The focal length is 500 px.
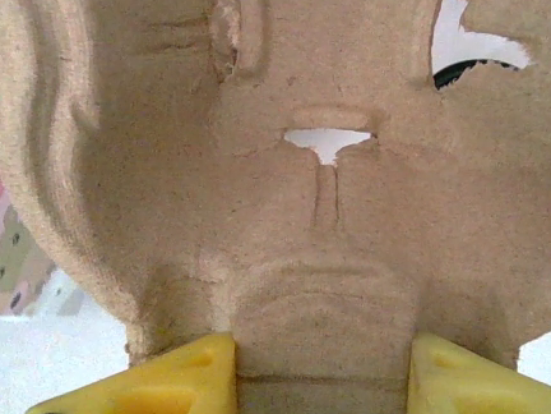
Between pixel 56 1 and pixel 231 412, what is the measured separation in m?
0.063

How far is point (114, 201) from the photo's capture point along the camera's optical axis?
87mm

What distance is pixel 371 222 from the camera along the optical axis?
93 millimetres

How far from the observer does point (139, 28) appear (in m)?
0.084

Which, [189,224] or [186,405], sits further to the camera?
[189,224]

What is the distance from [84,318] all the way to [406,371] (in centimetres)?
38.3

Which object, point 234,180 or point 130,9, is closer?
point 130,9

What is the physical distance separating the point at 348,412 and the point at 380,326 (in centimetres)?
1.7

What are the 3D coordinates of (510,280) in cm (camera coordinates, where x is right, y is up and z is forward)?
(4.2, -1.3, 8.7)

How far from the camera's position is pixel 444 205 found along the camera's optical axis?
0.321 ft

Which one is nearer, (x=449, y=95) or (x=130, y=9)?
(x=130, y=9)

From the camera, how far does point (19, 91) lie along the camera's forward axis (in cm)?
7.3

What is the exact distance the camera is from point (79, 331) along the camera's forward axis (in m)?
0.418

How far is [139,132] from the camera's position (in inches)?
3.52

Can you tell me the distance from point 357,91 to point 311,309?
48mm

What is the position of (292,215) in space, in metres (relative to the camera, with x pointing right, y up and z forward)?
(0.003, -0.001, 0.094)

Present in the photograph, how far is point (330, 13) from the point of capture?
10.2cm

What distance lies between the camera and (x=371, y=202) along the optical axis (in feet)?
0.313

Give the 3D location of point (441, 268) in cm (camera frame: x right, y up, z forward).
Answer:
(3.1, -1.2, 9.3)
